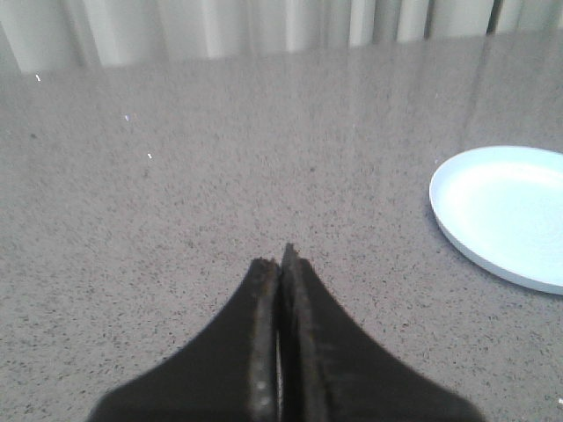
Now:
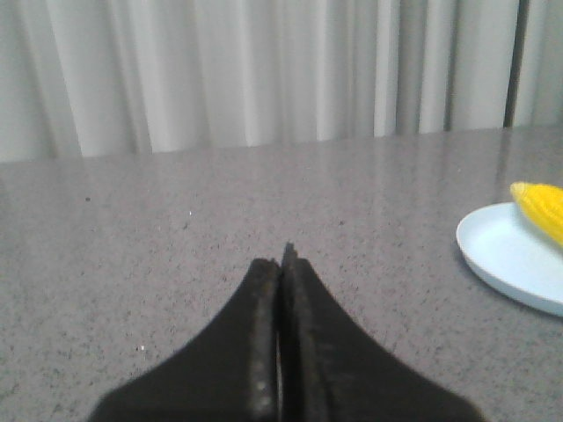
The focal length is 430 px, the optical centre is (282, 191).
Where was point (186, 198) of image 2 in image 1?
[144, 134]
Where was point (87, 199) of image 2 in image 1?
[32, 135]
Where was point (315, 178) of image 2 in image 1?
[284, 107]
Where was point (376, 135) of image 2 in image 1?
[352, 44]
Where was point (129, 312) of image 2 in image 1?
[93, 289]
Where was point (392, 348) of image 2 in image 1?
[360, 327]
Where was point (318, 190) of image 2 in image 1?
[288, 123]
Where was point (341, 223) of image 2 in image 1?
[312, 170]
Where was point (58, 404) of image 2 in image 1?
[30, 404]
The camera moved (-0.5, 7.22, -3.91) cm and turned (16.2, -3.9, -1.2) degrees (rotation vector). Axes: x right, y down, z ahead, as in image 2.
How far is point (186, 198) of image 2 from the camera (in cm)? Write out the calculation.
Same point in image 1: (144, 134)
Lens distortion: small
Without the rotation = (144, 134) rotated by (-16.2, 3.9, 1.2) degrees = (176, 254)
Parallax in y = 254 - 198 = 56 px
Pixels from centre = 254 - 191 = 63 px
Depth = (focal length × move down - pixels from centre × move ahead) / parallax = (430 × 7.22 - 63 × (-3.91)) / 56 = (3104.6 - (-246.33)) / 56 = 3350.93 / 56 = 59.8 cm
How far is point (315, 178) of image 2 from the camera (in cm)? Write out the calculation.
Same point in image 1: (284, 107)
Lens distortion: small
Without the rotation = (284, 107) rotated by (-16.2, 3.9, 1.2) degrees = (314, 230)
Parallax in y = 230 - 178 = 52 px
Pixels from centre = 230 - 191 = 39 px
Depth = (focal length × move down - pixels from centre × move ahead) / parallax = (430 × 7.22 - 39 × (-3.91)) / 52 = (3104.6 - (-152.49)) / 52 = 3257.09 / 52 = 62.6 cm
